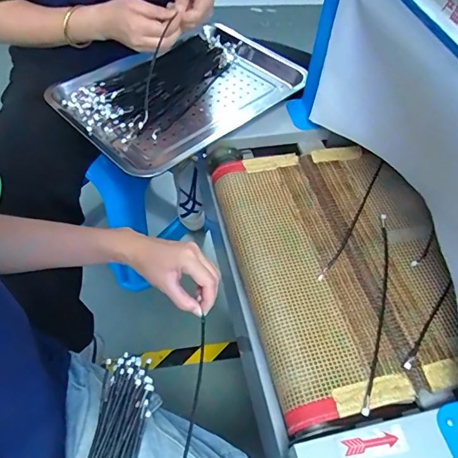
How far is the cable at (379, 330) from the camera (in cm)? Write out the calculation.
Edge pixels: (385, 213), (365, 417)
True span ≈ 25.4 cm
Span in pixels = √((385 - 365)² + (417 - 213)²) = 205 px
Focal length ≈ 420 px
Distance = focal length × true span / span in pixels = 420 × 25.4 / 205 = 52.0 cm
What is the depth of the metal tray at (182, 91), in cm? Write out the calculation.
Edge pixels: (88, 141), (292, 61)
True span ≈ 38.5 cm
Span in pixels = √((292 - 88)² + (141 - 61)²) = 219 px
Distance = focal length × true span / span in pixels = 420 × 38.5 / 219 = 73.8 cm
